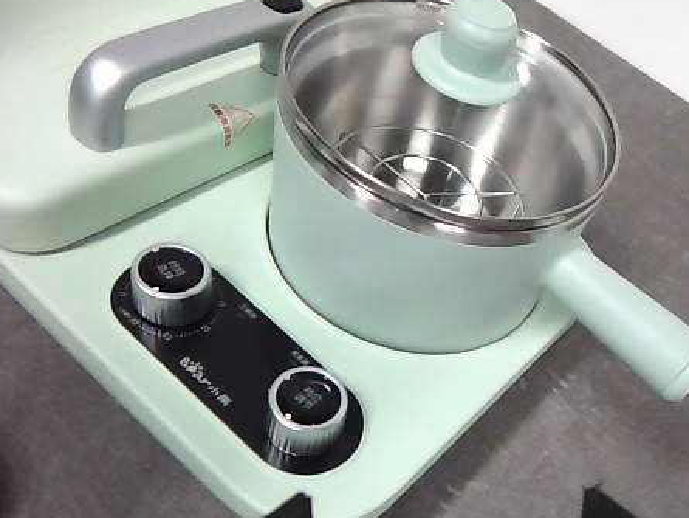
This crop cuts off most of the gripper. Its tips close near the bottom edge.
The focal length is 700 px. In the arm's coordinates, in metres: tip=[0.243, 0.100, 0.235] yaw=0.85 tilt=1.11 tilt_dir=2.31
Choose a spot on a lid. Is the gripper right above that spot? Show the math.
Lid: at (442, 115)
Going straight down, the gripper lands: below the picture
Error right in the picture: about 0.012 m
Error up in the picture: about 0.259 m
Picture right, in the arm's axes = (cos(yaw), sin(yaw)) = (cos(0.85), sin(0.85)) = (0.660, 0.751)
Picture up, in the arm's axes = (-sin(yaw), cos(yaw)) = (-0.751, 0.660)
Move = error right * picture right + error up * picture up = 0.012 * (0.660, 0.751) + 0.259 * (-0.751, 0.660) = (-0.187, 0.180) m
New position = tip + move = (0.243, 0.100) + (-0.187, 0.180) = (0.056, 0.280) m
Length of the move = sqrt((-0.187)^2 + 0.180^2) = 0.260 m
Lined up (within 0.02 m)? 0.260 >= 0.02, so no
